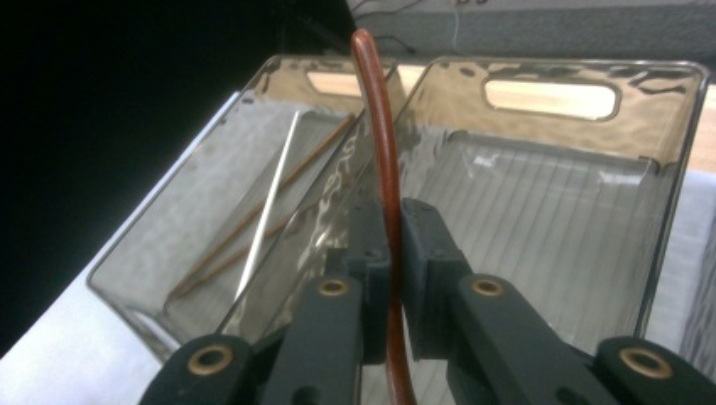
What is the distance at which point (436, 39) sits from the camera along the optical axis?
1.51 m

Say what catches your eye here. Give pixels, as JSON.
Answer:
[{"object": "thin reddish handle", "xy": [382, 152]}]

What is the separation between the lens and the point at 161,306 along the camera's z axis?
1.101 feet

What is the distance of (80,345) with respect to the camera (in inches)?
13.97

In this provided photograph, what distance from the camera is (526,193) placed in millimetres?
264

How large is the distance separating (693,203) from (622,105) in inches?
2.83

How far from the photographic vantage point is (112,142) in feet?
1.54

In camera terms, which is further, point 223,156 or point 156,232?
point 223,156

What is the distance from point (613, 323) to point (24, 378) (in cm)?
50.5

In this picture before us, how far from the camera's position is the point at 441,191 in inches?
11.50

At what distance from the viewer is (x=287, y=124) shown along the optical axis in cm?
41.0

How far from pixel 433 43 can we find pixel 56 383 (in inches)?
60.69

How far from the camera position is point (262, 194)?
37.3cm

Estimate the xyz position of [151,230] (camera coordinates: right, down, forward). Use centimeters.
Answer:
(-17.9, 2.4, 31.7)

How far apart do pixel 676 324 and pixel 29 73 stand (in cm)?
59.6

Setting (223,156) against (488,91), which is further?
(223,156)

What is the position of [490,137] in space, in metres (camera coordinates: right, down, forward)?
(0.110, -0.054, 0.302)

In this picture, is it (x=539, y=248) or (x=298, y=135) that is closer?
(x=539, y=248)
